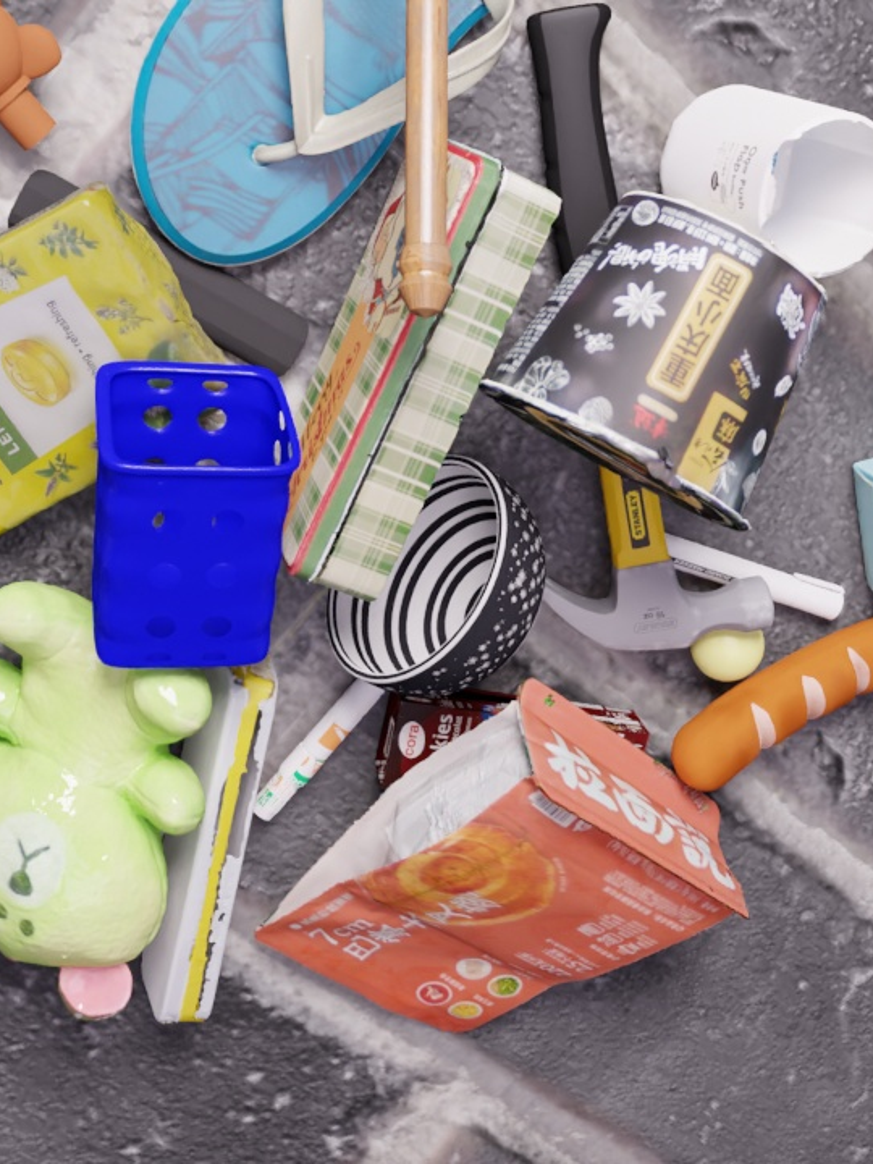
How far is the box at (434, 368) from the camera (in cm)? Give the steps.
Edge pixels: (493, 155), (303, 577)
True size: about 21.5 cm
Size in pixels = sqrt((493 - 303)^2 + (577 - 155)^2) = 463 px
Focal length: about 1480 px
Depth = focal length * true size / size in pixels = 1480 * 21.5 / 463 = 68.7 cm
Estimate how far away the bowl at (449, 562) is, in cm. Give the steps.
Edge pixels: (515, 490), (353, 678)
True size: about 12.4 cm
Size in pixels = sqrt((515 - 353)^2 + (678 - 490)^2) = 248 px
Depth = focal length * true size / size in pixels = 1480 * 12.4 / 248 = 74.0 cm
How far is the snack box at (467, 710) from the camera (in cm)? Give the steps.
Edge pixels: (374, 758), (640, 718)
True size: about 14.8 cm
Size in pixels = sqrt((640 - 374)^2 + (758 - 718)^2) = 269 px
Depth = focal length * true size / size in pixels = 1480 * 14.8 / 269 = 81.4 cm
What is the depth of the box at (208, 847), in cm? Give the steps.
Edge pixels: (239, 667), (166, 1022)
True size: about 19.2 cm
Size in pixels = sqrt((239 - 166)^2 + (1022 - 667)^2) = 362 px
Depth = focal length * true size / size in pixels = 1480 * 19.2 / 362 = 78.5 cm
